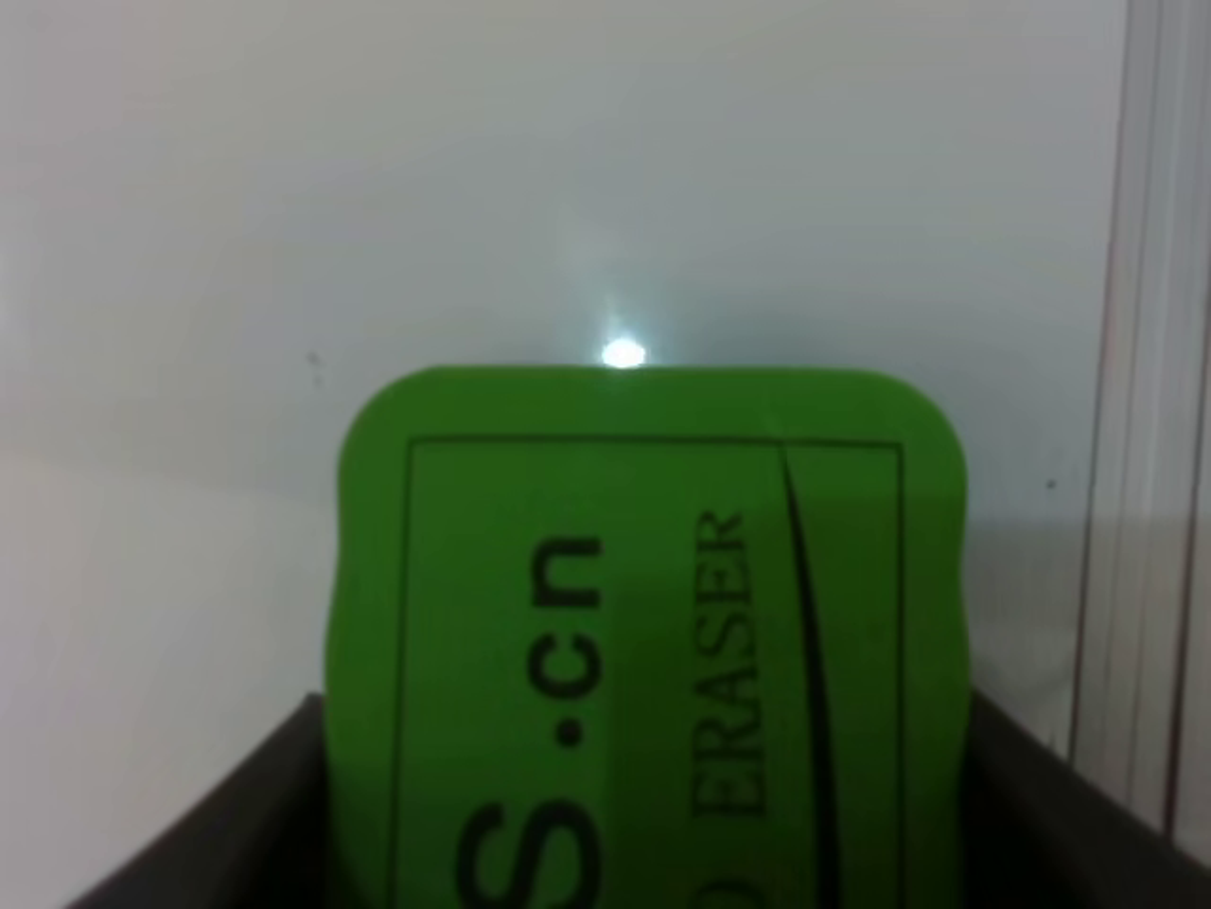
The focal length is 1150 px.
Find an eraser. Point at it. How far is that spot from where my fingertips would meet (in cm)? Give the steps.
Where the fingertips would meet: at (633, 743), depth ≈ 12.0 cm
Eraser: at (649, 637), depth ≈ 9.6 cm
Ahead = object depth - fingertip depth = 9.6 - 12.0 = -2.4 cm
Right of the fingertips ≈ 0.1 cm
Down from the fingertips ≈ -1.5 cm
Total distance = √(ahead² + right² + down²) = √((-2.4)² + 0.1² + (-1.5)²) = 2.8 cm
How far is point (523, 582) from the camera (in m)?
0.10
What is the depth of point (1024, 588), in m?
0.15
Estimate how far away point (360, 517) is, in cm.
9.7
